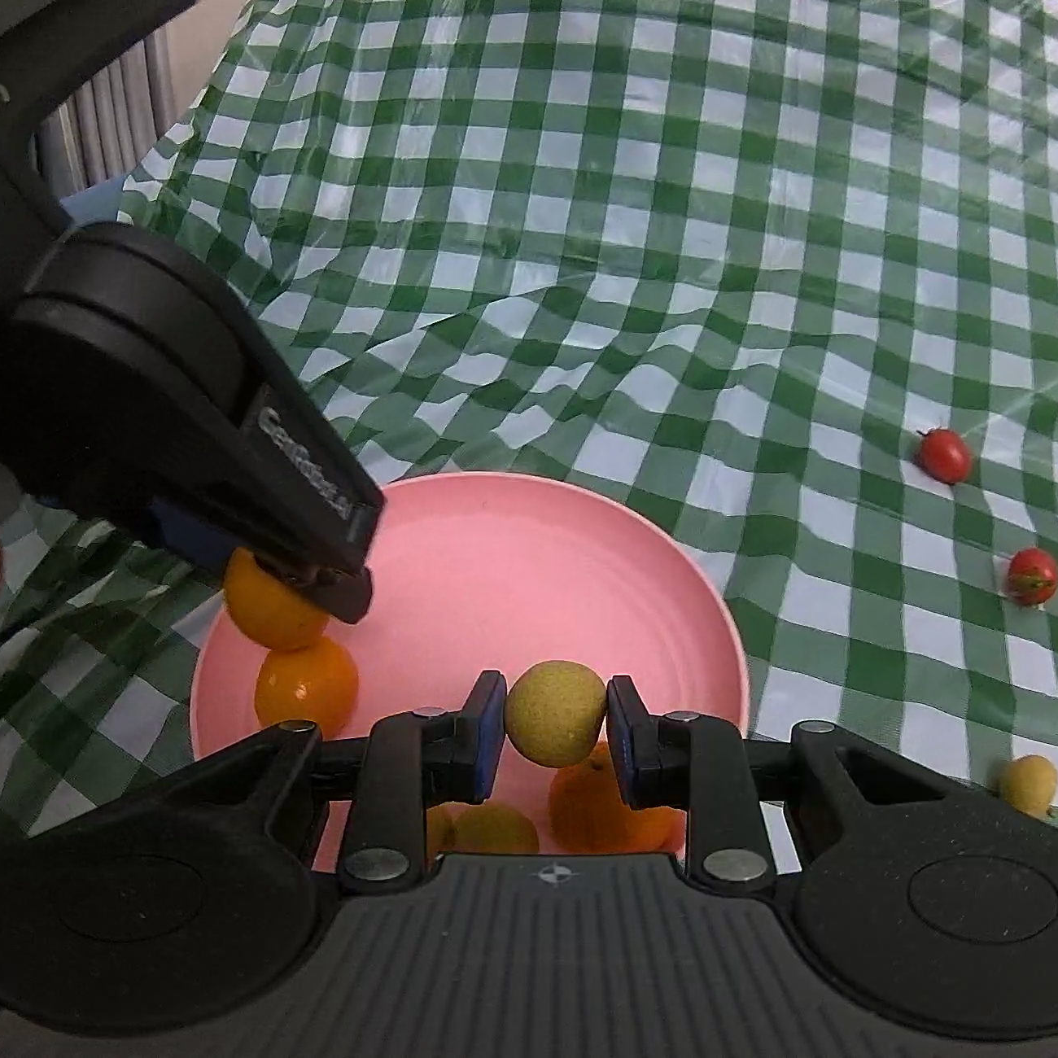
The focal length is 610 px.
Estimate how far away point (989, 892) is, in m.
0.043
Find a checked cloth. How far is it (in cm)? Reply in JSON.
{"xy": [646, 245], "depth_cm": 42.5}
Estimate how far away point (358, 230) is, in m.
0.428
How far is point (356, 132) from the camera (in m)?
0.406
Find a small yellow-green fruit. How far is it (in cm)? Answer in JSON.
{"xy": [557, 725], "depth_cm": 12.6}
